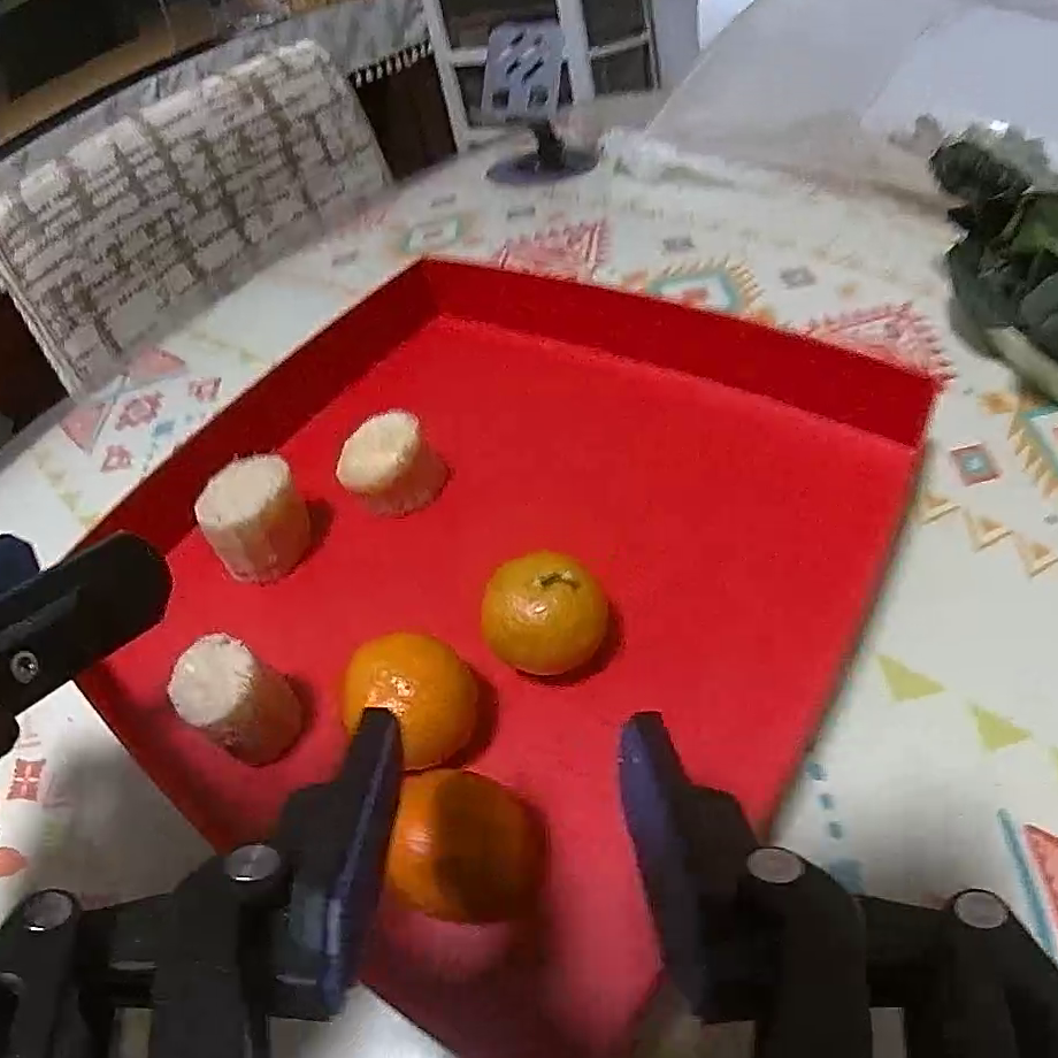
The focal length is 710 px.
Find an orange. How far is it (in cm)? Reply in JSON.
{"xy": [416, 677], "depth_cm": 16.7}
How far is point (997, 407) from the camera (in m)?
0.23
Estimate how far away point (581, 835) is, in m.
0.16
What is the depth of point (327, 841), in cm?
8.1
